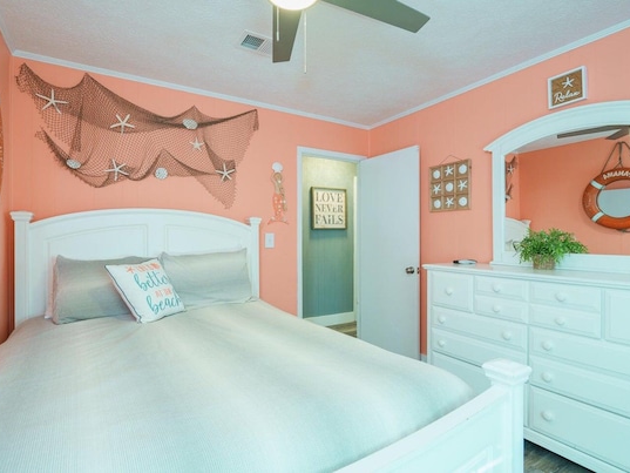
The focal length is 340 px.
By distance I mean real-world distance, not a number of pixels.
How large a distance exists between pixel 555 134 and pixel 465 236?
0.90 meters

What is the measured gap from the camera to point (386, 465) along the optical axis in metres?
0.72

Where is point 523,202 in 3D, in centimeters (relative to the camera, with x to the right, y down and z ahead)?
(143, -23, 234)

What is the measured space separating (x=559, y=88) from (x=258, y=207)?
2262 mm

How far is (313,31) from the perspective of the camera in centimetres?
190

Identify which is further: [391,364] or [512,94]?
[512,94]

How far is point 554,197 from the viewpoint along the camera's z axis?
7.23ft

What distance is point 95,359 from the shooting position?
4.06ft

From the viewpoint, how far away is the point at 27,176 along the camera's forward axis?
2078mm

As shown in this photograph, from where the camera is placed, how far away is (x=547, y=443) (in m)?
1.83

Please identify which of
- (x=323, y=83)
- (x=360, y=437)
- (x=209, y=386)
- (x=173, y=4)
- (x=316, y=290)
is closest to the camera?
(x=360, y=437)

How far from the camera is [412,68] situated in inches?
92.3

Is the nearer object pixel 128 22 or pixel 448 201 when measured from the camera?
pixel 128 22

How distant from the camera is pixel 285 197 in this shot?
3.06m

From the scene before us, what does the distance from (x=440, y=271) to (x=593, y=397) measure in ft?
3.30

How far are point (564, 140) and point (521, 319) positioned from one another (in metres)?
1.16

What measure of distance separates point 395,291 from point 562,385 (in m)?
1.47

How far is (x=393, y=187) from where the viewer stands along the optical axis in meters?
3.13

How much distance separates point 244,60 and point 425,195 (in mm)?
1837

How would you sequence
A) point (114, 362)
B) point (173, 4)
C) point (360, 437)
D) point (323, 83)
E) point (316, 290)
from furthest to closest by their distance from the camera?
point (316, 290)
point (323, 83)
point (173, 4)
point (114, 362)
point (360, 437)

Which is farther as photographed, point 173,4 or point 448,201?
point 448,201

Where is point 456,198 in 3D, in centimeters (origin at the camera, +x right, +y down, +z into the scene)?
(114, -30, 275)

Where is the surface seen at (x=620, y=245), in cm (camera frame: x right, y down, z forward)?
(170, 5, 193)
